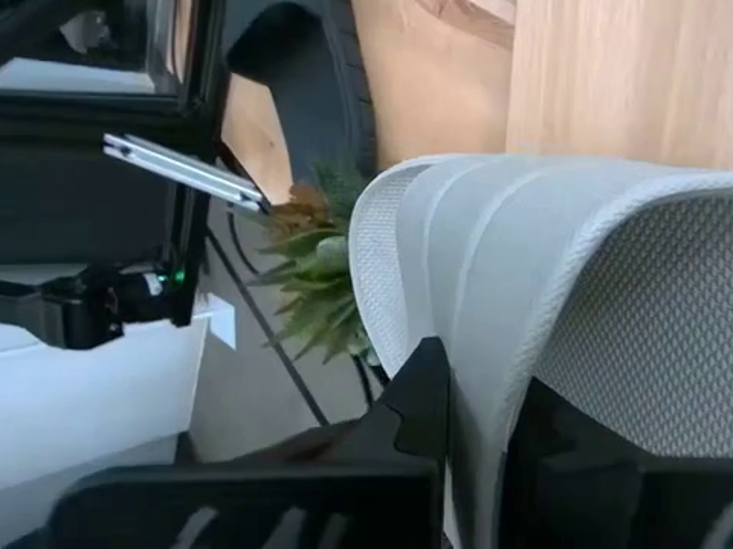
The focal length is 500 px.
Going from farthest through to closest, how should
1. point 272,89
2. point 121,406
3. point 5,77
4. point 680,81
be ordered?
1. point 121,406
2. point 5,77
3. point 272,89
4. point 680,81

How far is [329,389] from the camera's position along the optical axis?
208.3 centimetres

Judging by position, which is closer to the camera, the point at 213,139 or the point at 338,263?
the point at 338,263

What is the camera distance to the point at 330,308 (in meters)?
0.238

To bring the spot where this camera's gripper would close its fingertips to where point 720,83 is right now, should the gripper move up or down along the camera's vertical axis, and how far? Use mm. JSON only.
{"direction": "up", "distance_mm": 76}

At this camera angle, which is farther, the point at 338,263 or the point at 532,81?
the point at 338,263

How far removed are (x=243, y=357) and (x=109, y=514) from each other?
2.838m

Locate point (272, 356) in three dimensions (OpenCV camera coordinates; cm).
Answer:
(-45.3, 40.1, 248.0)

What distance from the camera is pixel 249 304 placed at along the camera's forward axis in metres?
2.609

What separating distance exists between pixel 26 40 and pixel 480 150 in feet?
1.228

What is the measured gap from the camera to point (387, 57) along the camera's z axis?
0.321m

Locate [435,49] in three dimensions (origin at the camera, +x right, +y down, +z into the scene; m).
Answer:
(0.041, -0.132, 0.286)

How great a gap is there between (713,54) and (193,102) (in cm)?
49.4

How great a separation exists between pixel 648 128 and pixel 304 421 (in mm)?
2289

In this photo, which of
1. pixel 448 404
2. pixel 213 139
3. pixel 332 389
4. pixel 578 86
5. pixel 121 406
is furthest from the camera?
pixel 121 406

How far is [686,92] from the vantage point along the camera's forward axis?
14.4cm

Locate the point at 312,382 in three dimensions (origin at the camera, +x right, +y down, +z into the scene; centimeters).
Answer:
(-23.0, 47.0, 219.2)

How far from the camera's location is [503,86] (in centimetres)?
25.2

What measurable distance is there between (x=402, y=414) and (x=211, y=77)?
51.1 centimetres

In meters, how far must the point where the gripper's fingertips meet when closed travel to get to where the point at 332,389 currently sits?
2.023

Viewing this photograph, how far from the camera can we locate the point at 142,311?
661 mm

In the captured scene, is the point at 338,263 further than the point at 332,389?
No

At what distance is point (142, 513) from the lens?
37 millimetres

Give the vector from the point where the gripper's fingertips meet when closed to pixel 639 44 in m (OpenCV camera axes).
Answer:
(0.068, -0.094, 0.046)

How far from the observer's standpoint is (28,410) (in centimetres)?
293.5

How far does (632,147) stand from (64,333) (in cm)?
62.6

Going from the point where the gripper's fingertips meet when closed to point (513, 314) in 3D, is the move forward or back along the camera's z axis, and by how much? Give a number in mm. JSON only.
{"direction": "back", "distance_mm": 32}
